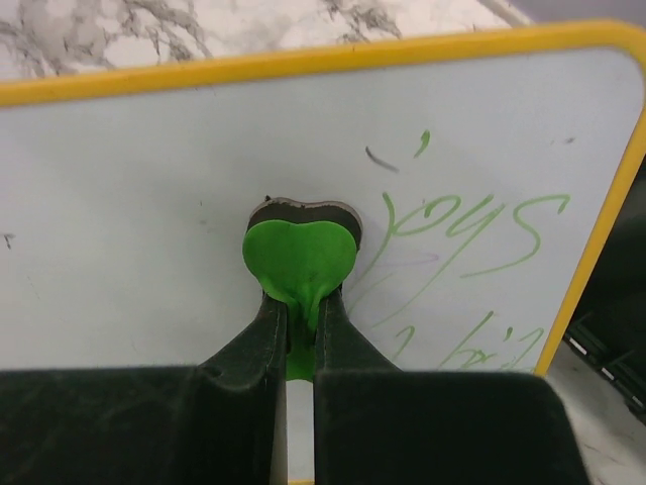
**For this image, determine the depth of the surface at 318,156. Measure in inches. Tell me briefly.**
Roughly 4.9 in.

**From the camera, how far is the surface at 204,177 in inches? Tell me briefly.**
Close to 5.1 in.

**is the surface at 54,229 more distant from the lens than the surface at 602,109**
Yes

